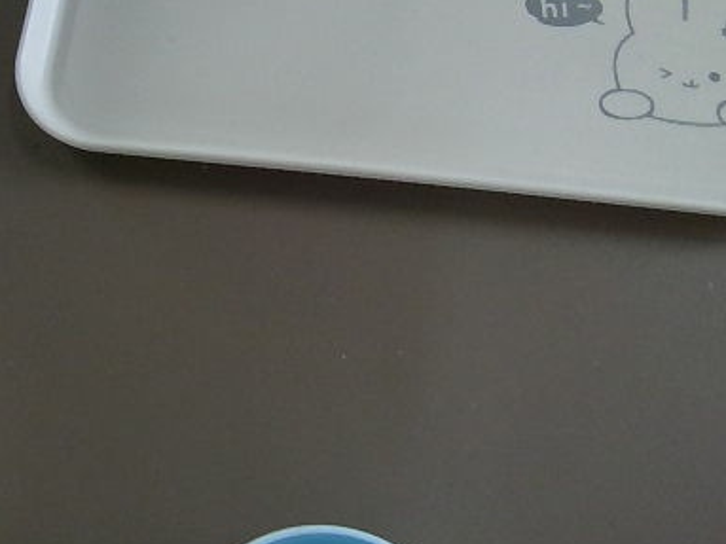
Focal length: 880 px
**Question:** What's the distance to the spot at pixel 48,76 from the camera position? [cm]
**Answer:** 32.3 cm

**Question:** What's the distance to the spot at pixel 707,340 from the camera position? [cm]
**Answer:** 31.3 cm

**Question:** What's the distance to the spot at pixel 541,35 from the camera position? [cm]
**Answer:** 33.5 cm

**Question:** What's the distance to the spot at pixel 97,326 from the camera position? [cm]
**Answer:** 30.7 cm

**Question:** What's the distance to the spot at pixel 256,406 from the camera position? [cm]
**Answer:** 30.3 cm

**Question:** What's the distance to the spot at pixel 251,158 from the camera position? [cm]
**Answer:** 31.2 cm

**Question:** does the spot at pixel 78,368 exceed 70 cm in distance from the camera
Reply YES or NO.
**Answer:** NO

